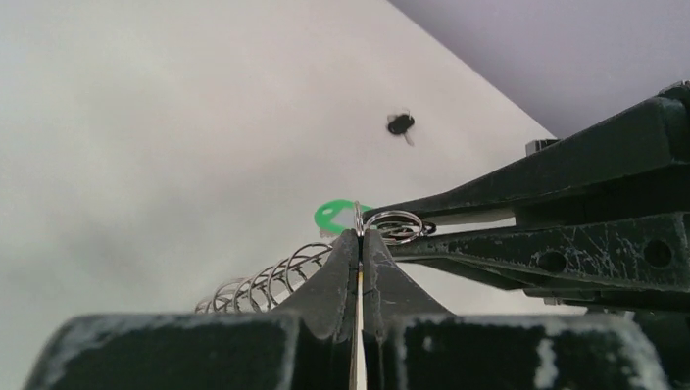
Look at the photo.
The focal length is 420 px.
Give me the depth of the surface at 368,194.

46.1 centimetres

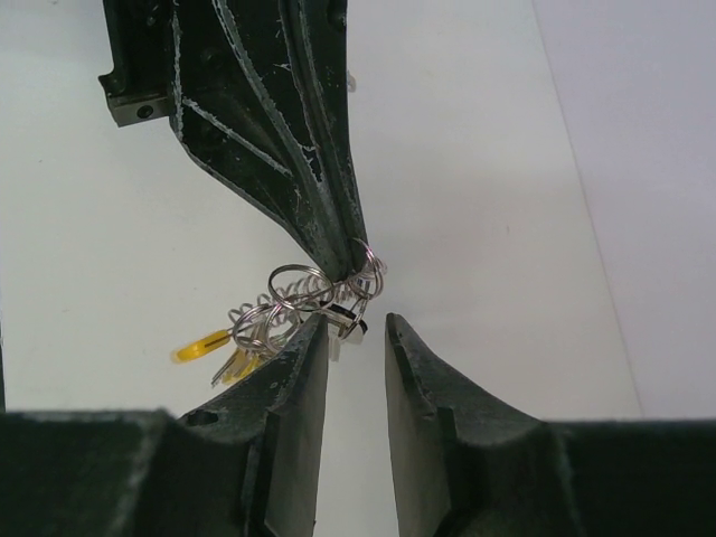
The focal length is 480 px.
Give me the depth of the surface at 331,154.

14.9 centimetres

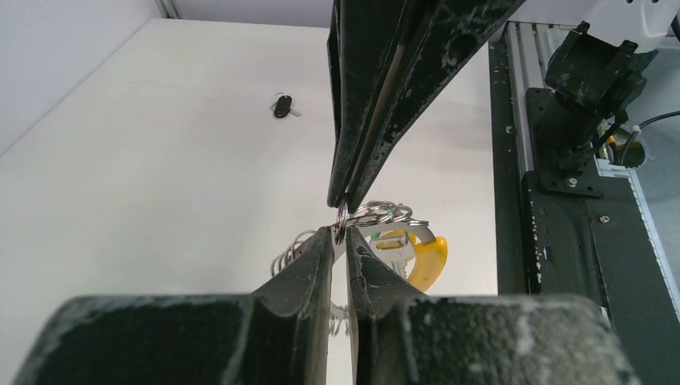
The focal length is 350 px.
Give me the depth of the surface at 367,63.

10.6 centimetres

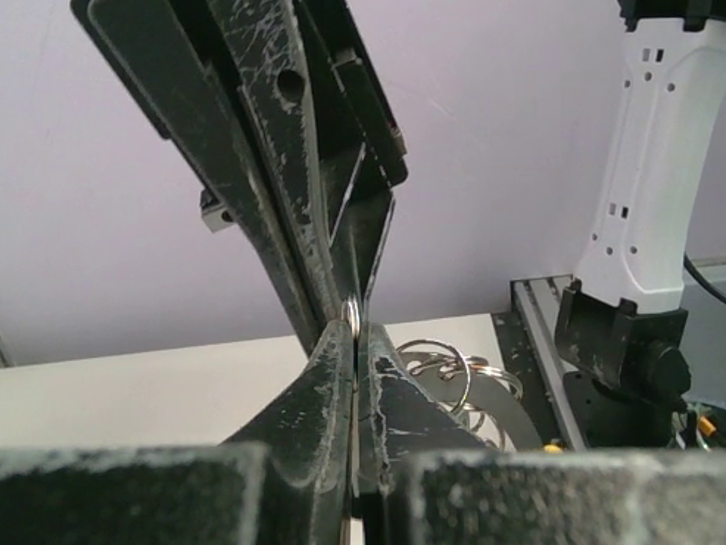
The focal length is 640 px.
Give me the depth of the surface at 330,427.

8.5 centimetres

